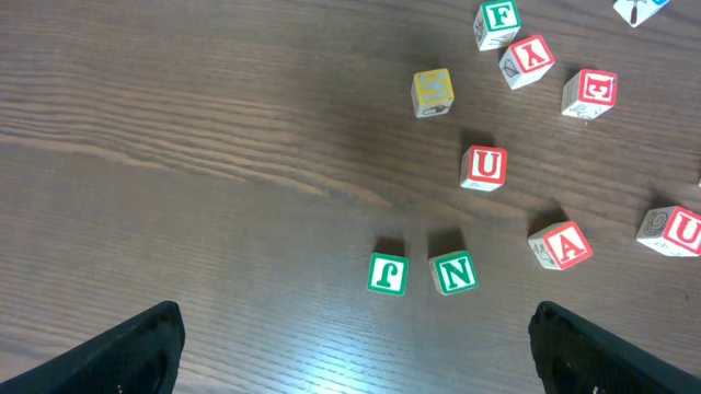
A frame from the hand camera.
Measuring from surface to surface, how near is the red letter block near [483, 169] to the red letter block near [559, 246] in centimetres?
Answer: around 4.8cm
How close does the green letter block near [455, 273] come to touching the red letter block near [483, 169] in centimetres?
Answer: around 5.7cm
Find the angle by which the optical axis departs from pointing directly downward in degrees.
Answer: around 10°
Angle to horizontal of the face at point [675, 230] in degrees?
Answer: around 1°
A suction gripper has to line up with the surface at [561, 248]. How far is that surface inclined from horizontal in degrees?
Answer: around 5°
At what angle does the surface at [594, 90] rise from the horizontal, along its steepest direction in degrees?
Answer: around 3°
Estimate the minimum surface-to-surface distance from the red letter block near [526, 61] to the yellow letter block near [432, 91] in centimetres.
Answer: around 5.5cm
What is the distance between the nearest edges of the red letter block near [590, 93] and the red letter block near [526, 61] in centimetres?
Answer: around 2.1cm
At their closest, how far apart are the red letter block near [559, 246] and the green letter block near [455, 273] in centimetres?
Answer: around 5.6cm
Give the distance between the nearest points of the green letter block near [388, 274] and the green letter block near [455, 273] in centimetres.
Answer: around 2.0cm
